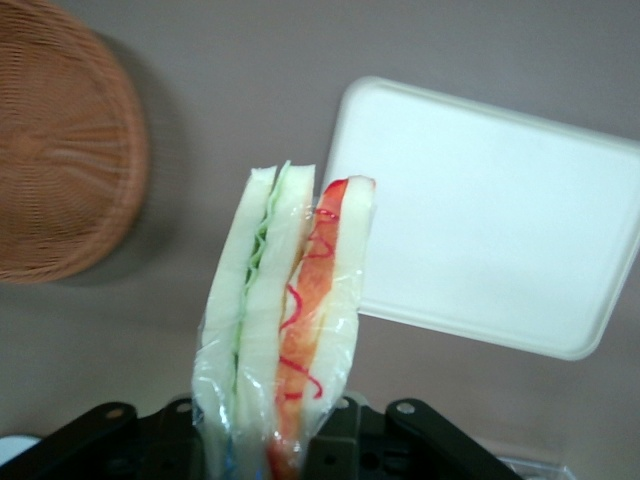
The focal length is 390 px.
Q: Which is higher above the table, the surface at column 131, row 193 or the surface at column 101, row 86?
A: surface at column 131, row 193
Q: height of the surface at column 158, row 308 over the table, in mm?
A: 0
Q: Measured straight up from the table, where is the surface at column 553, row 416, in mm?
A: 0
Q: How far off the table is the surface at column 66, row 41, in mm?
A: 37
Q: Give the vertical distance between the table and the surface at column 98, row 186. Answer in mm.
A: 16
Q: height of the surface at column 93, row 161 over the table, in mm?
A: 17
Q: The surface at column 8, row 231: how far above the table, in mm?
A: 20
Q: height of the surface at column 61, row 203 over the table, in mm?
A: 17
